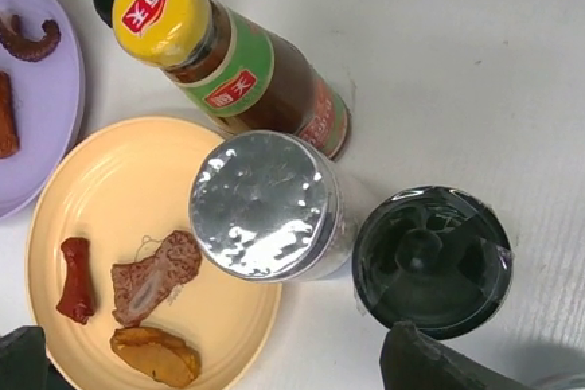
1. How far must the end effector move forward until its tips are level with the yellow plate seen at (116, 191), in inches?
It's 9in.
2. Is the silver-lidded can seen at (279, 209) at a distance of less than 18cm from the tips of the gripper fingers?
Yes.
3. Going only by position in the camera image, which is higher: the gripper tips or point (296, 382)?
The gripper tips are higher in the camera image.
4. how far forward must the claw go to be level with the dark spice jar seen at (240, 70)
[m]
Around 0.12m forward.
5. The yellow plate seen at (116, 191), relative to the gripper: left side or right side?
For the yellow plate seen at (116, 191), it's left.
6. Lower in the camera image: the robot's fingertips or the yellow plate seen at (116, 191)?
The robot's fingertips are lower in the camera image.
